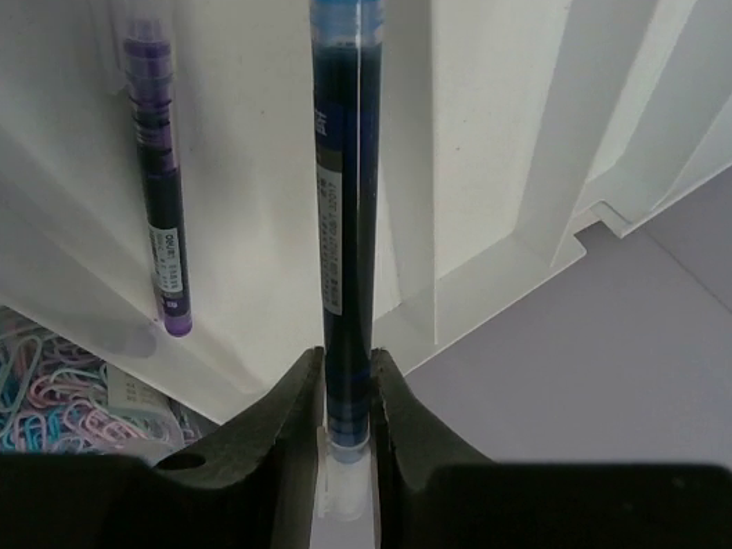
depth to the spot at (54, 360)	5.7 in
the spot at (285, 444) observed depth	3.2 in
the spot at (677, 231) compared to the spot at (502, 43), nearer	the spot at (502, 43)
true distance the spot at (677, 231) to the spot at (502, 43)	15.2 in
